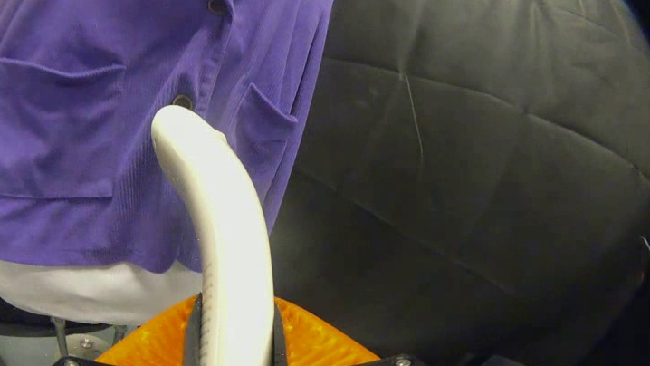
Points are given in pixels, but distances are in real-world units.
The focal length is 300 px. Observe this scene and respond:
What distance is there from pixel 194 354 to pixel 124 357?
0.024 metres

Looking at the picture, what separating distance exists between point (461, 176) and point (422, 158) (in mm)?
107

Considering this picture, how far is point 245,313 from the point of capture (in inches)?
3.91

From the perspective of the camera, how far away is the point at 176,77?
0.231m

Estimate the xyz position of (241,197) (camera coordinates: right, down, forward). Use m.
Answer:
(-0.037, 0.008, 0.128)

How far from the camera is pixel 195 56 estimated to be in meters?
0.234

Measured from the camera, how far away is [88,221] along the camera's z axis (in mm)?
219

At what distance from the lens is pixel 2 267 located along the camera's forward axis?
0.519 feet

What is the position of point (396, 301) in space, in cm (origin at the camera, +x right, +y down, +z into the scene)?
(19.8, 33.3, 68.4)

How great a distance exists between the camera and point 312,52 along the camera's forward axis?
0.363 m

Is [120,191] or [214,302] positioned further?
[120,191]

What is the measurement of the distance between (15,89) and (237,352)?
0.880 ft

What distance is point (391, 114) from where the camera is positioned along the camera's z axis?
719 mm

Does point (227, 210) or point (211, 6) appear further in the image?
point (211, 6)

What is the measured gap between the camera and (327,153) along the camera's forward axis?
0.830 metres

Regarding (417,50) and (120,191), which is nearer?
(120,191)

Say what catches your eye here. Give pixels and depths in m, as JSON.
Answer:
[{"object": "shirt", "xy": [83, 106], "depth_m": 0.184}, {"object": "steamer", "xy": [219, 242], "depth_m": 0.114}]

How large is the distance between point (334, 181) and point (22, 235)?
717 mm
